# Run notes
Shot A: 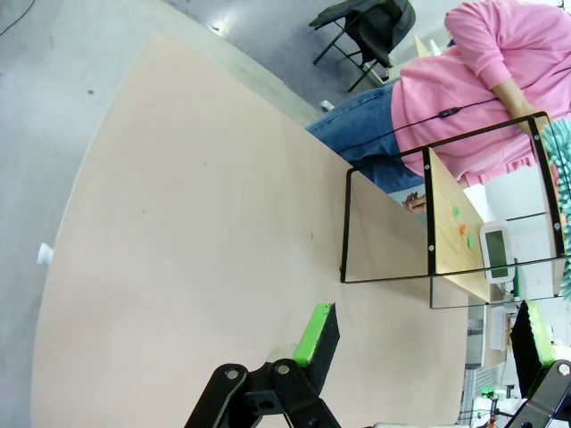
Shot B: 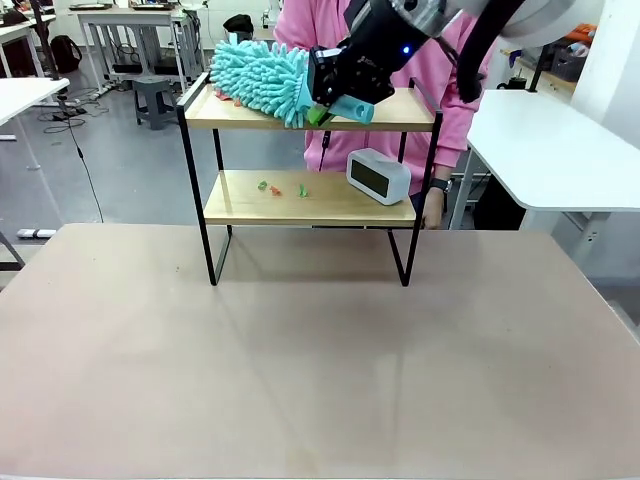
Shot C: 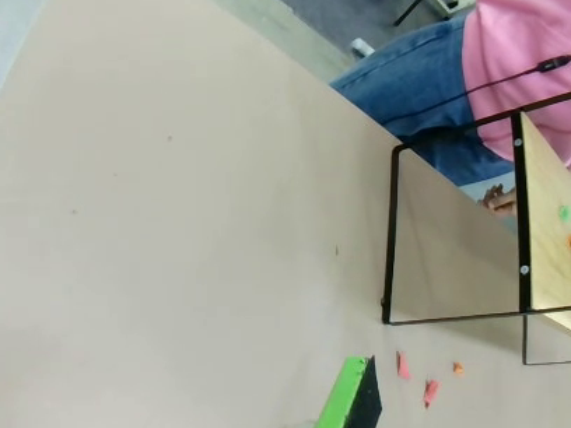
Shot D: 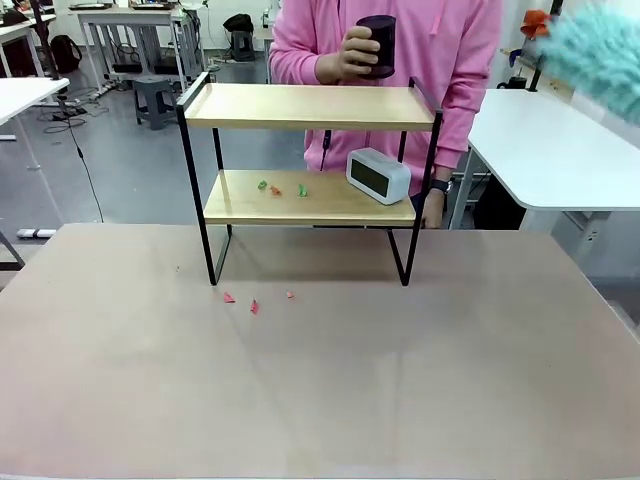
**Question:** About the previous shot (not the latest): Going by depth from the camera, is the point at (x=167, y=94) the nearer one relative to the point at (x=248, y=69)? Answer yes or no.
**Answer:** Yes.

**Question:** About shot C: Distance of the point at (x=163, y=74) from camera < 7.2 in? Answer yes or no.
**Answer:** No.

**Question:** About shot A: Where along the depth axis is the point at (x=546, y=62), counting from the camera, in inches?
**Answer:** About 18.4 in.

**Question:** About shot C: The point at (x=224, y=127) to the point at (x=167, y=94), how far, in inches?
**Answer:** About 2.5 in.

